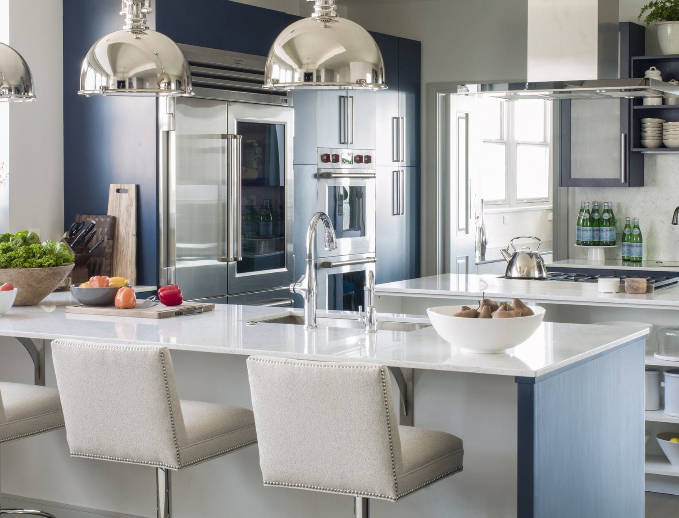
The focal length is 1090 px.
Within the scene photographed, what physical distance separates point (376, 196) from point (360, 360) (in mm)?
4165

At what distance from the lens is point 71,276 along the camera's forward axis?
5.49m

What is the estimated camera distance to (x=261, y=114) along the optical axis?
585 cm

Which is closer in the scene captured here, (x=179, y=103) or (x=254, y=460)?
(x=254, y=460)

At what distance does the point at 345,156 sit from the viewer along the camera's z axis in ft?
21.7

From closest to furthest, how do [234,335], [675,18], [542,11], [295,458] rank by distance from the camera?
[295,458] → [234,335] → [542,11] → [675,18]

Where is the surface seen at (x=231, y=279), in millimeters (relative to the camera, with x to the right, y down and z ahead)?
(-552, 103, 5652)

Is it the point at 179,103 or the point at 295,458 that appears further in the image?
the point at 179,103

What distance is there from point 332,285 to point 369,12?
234 centimetres

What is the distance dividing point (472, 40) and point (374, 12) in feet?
2.61

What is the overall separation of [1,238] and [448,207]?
12.3 ft

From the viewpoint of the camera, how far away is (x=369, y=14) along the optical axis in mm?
7796

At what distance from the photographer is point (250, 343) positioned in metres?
3.44

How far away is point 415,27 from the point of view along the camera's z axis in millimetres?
7648

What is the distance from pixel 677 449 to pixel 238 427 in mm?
2173

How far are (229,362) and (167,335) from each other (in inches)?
11.5

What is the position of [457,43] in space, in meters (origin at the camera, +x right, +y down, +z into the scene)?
(0.81, -1.48, 7.48)

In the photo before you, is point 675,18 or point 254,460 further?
point 675,18

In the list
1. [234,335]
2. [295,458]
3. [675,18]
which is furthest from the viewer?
[675,18]

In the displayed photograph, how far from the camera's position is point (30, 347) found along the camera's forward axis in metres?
4.09

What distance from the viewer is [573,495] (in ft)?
10.4

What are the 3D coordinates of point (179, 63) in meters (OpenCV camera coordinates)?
(-0.55, -0.67, 3.77)

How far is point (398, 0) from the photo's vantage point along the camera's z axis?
7.57 metres
